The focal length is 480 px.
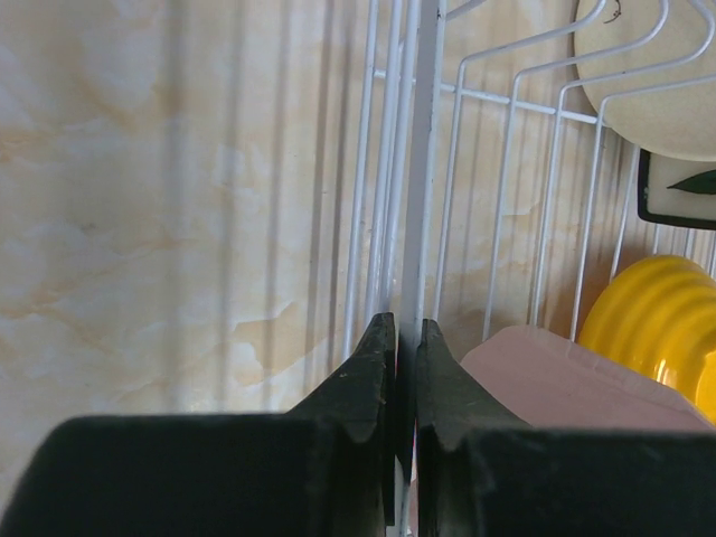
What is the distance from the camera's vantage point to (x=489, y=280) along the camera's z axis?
10.39 inches

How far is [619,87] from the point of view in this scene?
0.800 ft

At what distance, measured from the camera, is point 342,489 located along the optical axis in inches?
1.44

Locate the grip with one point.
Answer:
(405, 327)

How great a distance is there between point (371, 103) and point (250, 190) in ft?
0.228

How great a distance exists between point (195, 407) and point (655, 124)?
0.844 feet

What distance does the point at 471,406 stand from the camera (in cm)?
7.9

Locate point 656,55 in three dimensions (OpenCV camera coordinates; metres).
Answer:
(0.147, -0.106, 0.224)

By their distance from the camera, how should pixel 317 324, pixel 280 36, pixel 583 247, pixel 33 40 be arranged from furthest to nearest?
pixel 583 247 → pixel 317 324 → pixel 280 36 → pixel 33 40

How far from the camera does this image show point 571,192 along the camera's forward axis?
10.84 inches

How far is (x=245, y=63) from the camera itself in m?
0.206

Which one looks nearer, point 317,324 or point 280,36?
point 280,36

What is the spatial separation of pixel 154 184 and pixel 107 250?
0.032m

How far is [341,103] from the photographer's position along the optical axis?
8.72 inches

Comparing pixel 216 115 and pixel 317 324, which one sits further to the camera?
pixel 317 324

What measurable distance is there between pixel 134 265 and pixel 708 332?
0.891 feet

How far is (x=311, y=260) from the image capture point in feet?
0.747

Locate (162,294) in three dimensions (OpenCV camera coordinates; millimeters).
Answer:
(-80, 11, 208)
